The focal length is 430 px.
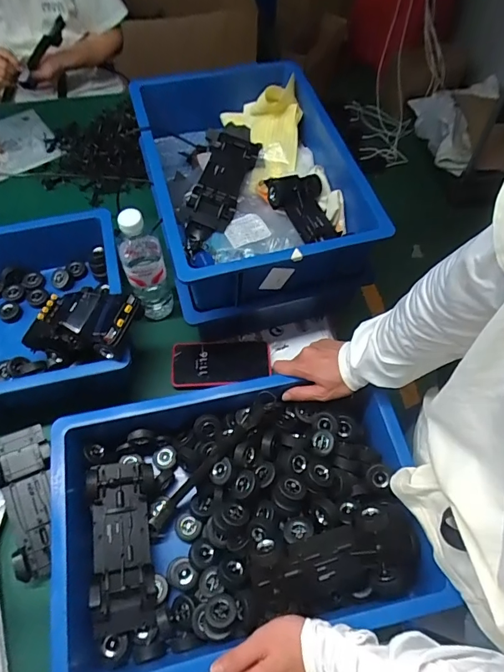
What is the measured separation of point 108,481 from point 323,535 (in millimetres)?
286

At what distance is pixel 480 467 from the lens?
0.392 metres

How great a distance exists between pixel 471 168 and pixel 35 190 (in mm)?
1660

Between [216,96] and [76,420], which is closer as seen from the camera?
[76,420]

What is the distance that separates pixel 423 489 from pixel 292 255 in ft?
1.072

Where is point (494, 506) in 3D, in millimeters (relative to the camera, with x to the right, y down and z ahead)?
(209, 146, 370)

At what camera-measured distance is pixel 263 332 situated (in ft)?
2.495

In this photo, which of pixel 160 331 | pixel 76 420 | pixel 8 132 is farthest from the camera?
pixel 8 132

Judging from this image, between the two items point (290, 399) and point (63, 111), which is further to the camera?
point (63, 111)

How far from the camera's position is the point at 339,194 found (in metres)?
0.705

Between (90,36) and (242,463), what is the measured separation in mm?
1251

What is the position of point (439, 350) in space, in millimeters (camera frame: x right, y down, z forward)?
(209, 16, 480)

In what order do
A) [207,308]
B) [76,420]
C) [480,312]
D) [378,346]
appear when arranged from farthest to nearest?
[207,308] > [76,420] > [378,346] > [480,312]

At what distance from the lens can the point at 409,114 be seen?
2128mm

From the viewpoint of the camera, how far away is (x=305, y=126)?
0.851 m

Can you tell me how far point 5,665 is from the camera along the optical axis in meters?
0.526

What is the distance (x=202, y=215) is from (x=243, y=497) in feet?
1.440

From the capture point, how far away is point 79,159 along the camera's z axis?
94.5 centimetres

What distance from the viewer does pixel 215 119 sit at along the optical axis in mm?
871

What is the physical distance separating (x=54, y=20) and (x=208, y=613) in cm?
131.9

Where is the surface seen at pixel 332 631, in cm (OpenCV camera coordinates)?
(7.9, 28.9, 42.3)

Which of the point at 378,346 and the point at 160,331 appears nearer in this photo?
the point at 378,346

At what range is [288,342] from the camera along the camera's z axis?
755 millimetres
